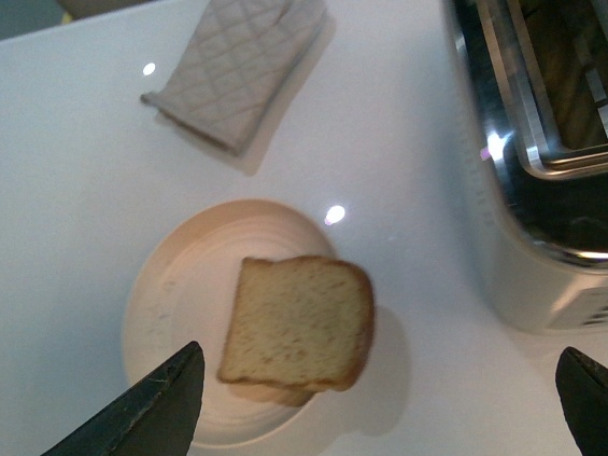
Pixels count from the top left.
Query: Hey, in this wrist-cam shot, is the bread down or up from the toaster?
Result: Down.
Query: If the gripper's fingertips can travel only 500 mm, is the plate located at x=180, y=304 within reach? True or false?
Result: True.
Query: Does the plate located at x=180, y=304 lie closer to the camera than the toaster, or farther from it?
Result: Farther.
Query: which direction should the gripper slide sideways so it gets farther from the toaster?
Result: Left.
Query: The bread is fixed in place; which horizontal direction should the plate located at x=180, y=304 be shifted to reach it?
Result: Right.
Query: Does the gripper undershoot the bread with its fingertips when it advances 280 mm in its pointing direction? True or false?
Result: False.
